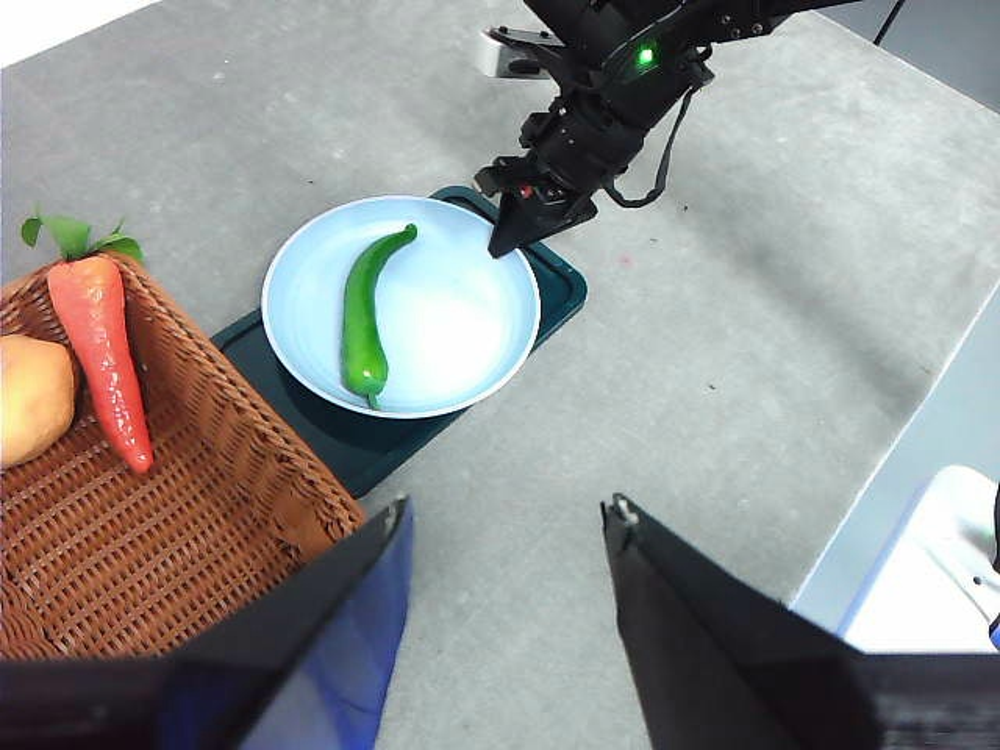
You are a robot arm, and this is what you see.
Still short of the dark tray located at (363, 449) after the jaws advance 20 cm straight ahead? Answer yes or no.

Yes

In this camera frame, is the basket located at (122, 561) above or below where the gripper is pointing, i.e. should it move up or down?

Down

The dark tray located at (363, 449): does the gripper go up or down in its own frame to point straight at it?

Down

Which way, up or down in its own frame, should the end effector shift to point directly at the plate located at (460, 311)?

Down

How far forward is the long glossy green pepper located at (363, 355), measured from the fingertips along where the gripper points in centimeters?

~35.4 cm

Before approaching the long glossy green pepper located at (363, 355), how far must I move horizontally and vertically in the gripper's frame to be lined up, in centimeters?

10.4 cm left, then 8.8 cm down

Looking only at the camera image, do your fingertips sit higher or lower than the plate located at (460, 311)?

Lower

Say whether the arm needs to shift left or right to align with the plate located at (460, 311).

Left

